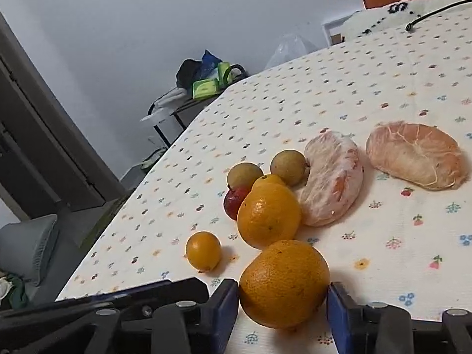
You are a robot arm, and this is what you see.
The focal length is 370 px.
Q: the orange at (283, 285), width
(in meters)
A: I'd say 0.041m.
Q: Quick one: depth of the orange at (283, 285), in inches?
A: That's 5.9in.
